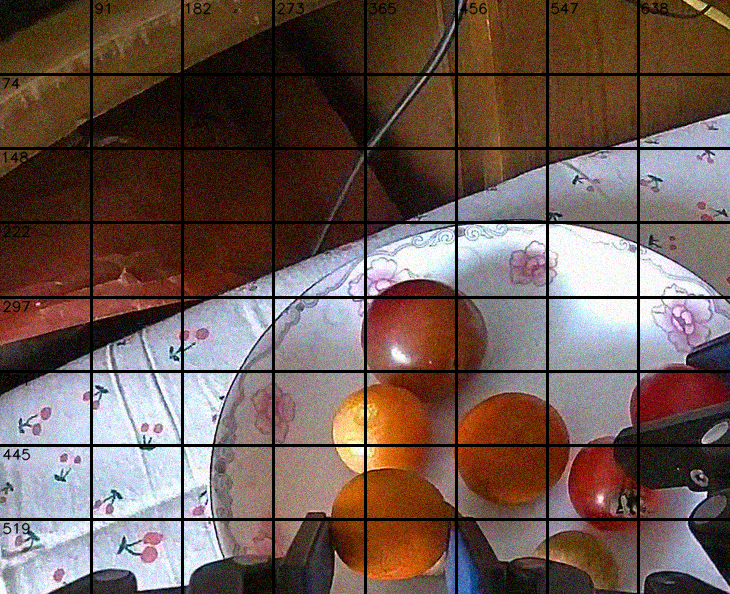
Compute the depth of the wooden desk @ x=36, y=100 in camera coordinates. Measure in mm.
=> Approx. 170 mm
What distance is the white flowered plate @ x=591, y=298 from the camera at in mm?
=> Approx. 233 mm
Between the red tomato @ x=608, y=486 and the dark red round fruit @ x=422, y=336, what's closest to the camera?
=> The red tomato
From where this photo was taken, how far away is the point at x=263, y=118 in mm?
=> Approx. 401 mm
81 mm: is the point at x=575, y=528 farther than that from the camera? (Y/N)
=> Y
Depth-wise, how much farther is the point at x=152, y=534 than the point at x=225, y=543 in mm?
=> Approx. 40 mm
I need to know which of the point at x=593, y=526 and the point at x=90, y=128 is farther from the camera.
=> The point at x=90, y=128
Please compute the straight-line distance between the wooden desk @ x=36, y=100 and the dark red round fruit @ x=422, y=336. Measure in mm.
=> Approx. 143 mm
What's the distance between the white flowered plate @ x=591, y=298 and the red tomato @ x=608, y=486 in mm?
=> Approx. 88 mm
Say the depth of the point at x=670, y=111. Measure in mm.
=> Approx. 316 mm
